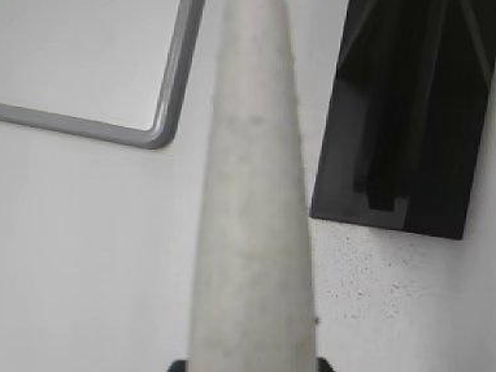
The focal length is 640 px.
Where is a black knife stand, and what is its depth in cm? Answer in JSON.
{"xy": [410, 106], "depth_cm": 21.1}
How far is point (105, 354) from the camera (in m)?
0.359
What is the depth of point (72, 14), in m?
0.366
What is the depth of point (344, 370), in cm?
33.1
